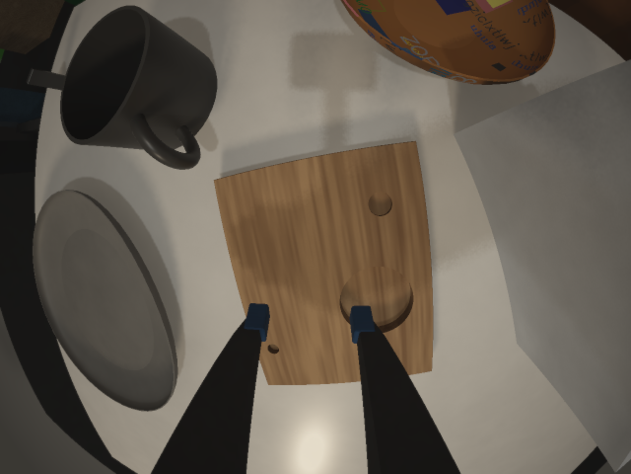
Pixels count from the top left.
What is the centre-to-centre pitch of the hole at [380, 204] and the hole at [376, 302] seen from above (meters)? 0.065 meters
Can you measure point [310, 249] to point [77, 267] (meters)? 0.283 meters
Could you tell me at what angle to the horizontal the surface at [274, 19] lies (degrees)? 0 degrees
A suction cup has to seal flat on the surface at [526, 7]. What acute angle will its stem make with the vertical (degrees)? 56 degrees
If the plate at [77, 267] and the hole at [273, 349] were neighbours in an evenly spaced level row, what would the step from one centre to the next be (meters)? 0.219 meters
